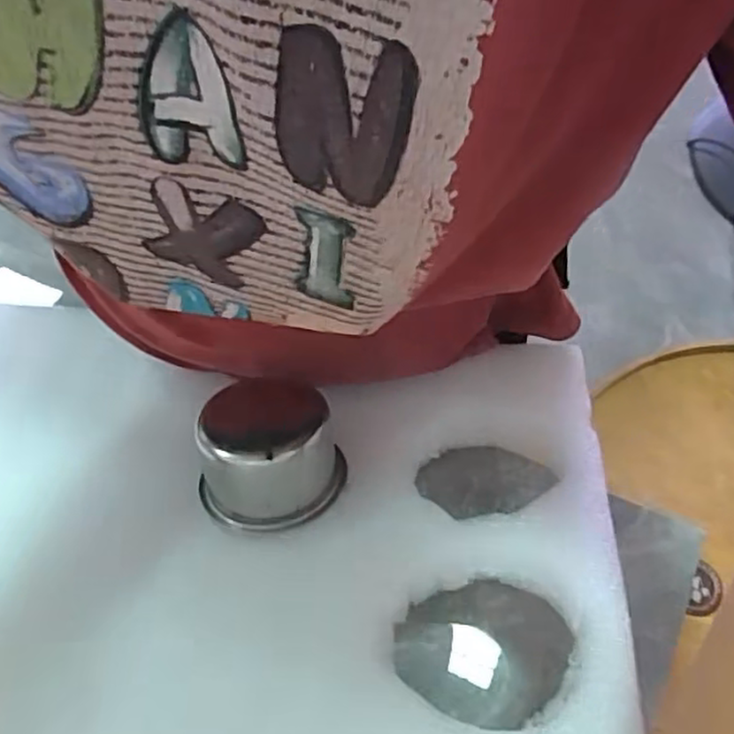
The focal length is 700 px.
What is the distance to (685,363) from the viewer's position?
4.393ft

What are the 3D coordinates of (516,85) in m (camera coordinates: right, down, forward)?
(0.039, -0.073, 0.180)

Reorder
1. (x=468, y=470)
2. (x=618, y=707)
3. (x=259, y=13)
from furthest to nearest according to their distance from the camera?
(x=468, y=470) > (x=618, y=707) > (x=259, y=13)

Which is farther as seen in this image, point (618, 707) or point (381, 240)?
point (618, 707)

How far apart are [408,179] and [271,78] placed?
48mm

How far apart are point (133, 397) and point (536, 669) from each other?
11.57 inches

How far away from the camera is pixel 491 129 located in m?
0.189

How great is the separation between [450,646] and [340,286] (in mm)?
249

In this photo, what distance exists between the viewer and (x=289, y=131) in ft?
0.679

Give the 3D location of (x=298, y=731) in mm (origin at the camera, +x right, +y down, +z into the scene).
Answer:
(-27, 142, 272)

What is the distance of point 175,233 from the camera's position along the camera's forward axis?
261mm

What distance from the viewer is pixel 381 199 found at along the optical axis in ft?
0.699

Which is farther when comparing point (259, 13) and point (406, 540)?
point (406, 540)

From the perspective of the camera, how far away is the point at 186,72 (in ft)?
0.686

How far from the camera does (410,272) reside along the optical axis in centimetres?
24.2

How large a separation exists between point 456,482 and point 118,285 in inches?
9.92

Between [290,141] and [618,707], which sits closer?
[290,141]

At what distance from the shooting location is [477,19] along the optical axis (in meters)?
0.172

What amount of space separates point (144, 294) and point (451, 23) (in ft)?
0.578

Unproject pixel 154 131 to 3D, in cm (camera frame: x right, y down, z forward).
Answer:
(-6.9, -7.6, 22.5)

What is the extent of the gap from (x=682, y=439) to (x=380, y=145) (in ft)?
3.963

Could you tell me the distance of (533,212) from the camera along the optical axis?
0.784 ft

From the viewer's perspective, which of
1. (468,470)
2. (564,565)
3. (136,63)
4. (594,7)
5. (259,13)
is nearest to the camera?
(594,7)
